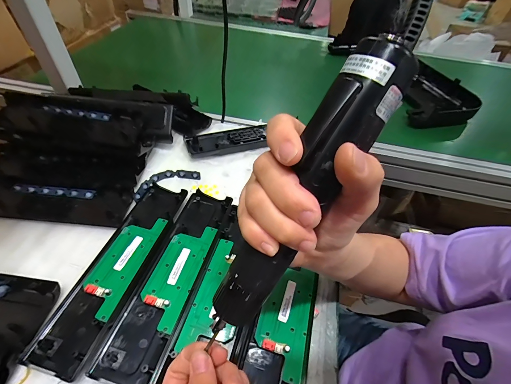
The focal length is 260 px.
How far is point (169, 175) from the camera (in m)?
0.425
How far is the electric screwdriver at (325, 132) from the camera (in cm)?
16.1
